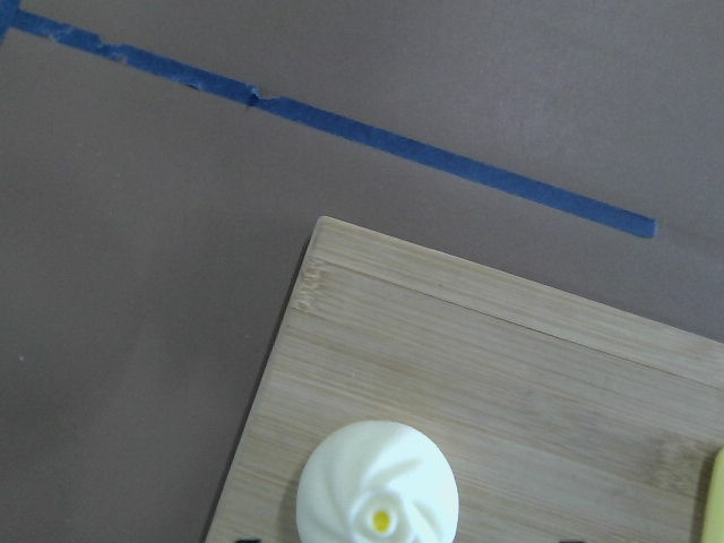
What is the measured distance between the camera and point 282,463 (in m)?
0.224

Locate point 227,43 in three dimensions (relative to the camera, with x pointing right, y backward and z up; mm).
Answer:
(-67, -260, 113)

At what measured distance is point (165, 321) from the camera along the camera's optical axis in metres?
0.243

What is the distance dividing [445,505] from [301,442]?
0.212 ft

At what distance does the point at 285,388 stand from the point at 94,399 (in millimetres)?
89

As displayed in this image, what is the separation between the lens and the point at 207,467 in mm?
233

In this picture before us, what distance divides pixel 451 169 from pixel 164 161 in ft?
0.455

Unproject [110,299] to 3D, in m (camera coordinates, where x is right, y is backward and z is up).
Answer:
(-0.117, -0.243, -0.014)

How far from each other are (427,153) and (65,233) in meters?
0.177

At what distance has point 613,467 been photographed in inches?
8.88

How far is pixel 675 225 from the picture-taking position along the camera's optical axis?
0.251 meters

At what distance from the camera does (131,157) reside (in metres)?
0.252

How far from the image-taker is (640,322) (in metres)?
0.235

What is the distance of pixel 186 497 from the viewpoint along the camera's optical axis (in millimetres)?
232

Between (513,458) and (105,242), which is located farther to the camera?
(105,242)

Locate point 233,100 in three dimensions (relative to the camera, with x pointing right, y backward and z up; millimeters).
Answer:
(-63, -256, 83)

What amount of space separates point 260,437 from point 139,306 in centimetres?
8.3

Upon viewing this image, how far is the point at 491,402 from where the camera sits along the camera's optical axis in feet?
0.748

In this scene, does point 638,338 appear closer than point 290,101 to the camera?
Yes

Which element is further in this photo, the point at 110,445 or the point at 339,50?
the point at 339,50

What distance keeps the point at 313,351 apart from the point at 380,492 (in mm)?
66
